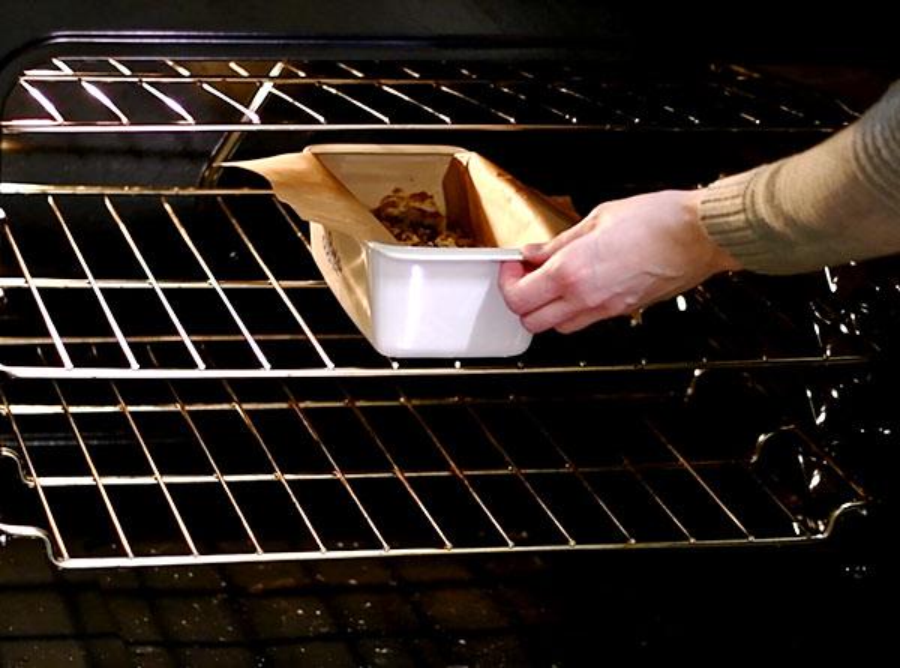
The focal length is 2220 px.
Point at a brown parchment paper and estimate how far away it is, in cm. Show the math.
Position in the image: (407, 168)
Endpoints: (230, 165), (575, 213)
Apparent size = √((575 - 230)² + (213 - 165)²) = 348 px
Physical size ≈ 27.9 cm
Distance = focal length × physical size / apparent size = 2220 × 27.9 / 348 = 178.0 cm
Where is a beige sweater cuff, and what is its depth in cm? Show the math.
Position in the image: (734, 219)
Endpoints: (720, 179), (750, 267)
Apparent size = √((750 - 720)² + (267 - 179)²) = 93 px
Physical size ≈ 6.8 cm
Distance = focal length × physical size / apparent size = 2220 × 6.8 / 93 = 162.3 cm
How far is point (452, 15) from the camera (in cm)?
155.6
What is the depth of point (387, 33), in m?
1.546
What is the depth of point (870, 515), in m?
1.929
